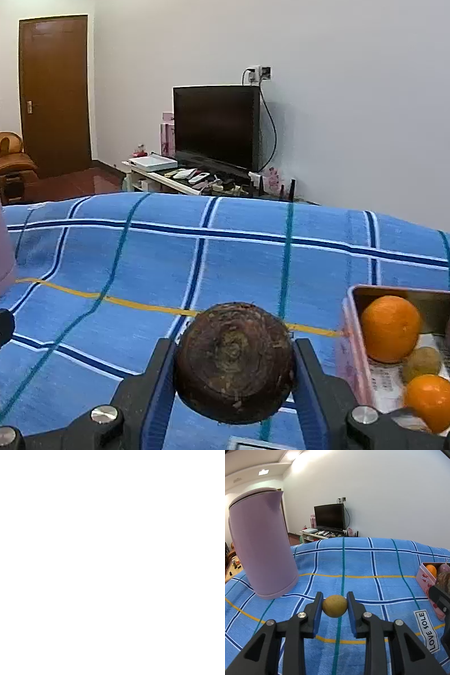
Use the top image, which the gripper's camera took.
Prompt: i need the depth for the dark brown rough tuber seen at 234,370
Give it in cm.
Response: That's 10.2 cm.

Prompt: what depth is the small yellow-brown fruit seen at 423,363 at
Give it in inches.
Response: 7.7 in.

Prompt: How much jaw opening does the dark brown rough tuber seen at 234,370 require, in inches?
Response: Best guess: 1.5 in.

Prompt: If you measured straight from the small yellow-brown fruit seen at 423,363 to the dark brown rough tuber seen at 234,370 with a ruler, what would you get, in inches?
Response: I get 6.3 in.

